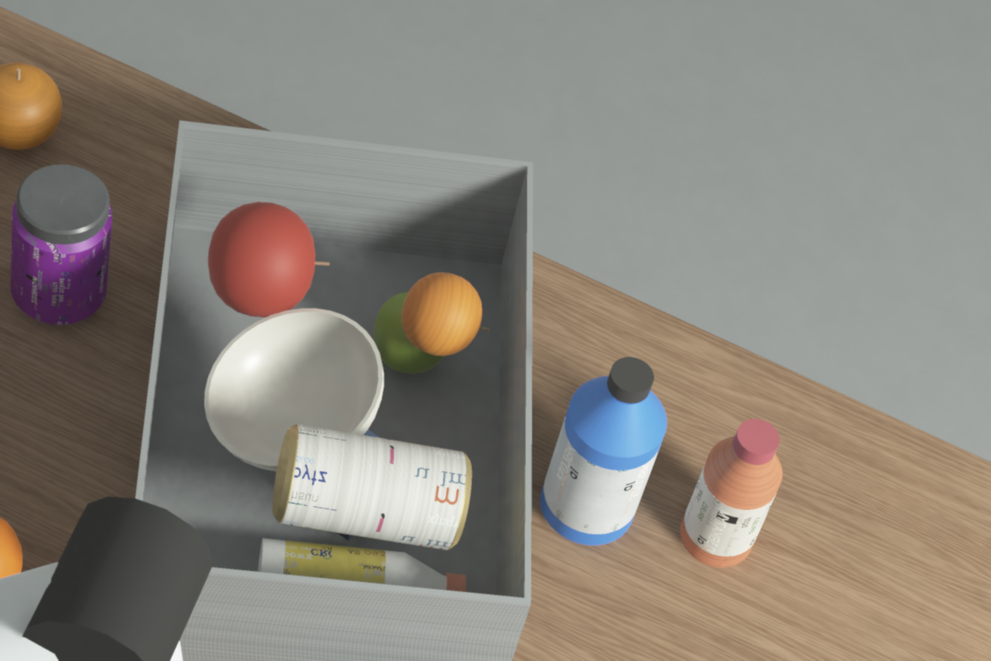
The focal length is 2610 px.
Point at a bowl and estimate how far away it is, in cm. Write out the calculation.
Position in the image: (293, 382)
Endpoints: (207, 420), (377, 349)
Span in pixels = √((377 - 207)² + (420 - 349)²) = 184 px
Physical span ≈ 12.6 cm
Distance from the camera = focal length · physical span / span in pixels = 2610 · 12.6 / 184 = 178.7 cm
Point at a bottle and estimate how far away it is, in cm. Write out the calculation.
Position in the image: (604, 455)
Endpoints: (560, 434), (652, 465)
Span in pixels = √((652 - 560)² + (465 - 434)²) = 97 px
Physical span ≈ 6.7 cm
Distance from the camera = focal length · physical span / span in pixels = 2610 · 6.7 / 97 = 180.3 cm
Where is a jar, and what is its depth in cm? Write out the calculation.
Position in the image: (60, 244)
Endpoints: (59, 324), (63, 164)
Span in pixels = √((63 - 59)² + (324 - 164)²) = 160 px
Physical span ≈ 12.0 cm
Distance from the camera = focal length · physical span / span in pixels = 2610 · 12.0 / 160 = 195.8 cm
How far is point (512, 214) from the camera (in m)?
1.958
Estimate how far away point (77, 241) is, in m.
1.833
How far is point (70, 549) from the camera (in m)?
1.286
